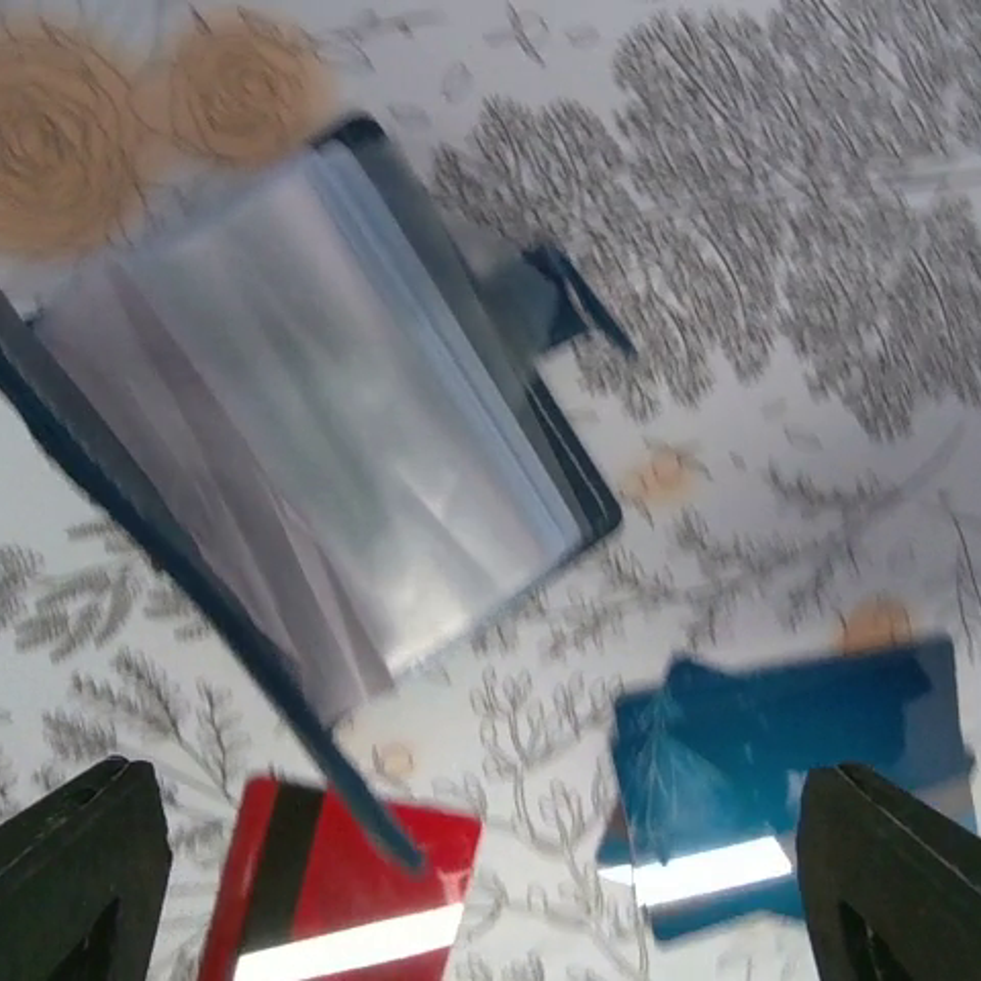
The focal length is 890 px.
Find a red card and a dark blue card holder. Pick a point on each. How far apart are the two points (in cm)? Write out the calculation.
Red card: at (323, 914), depth ~ 19.7 cm
Dark blue card holder: at (546, 328), depth ~ 19.2 cm
Difference in the image plane ~ 13.9 cm
Depth difference = 19.7 - 19.2 = 0.5 cm
Total distance = sqrt(difference in the image plane**2 + depth difference**2) = sqrt(13.9**2 + 0.5**2) = 13.9 cm
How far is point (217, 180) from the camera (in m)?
0.179
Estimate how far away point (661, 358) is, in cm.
19.6
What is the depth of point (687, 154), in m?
0.192
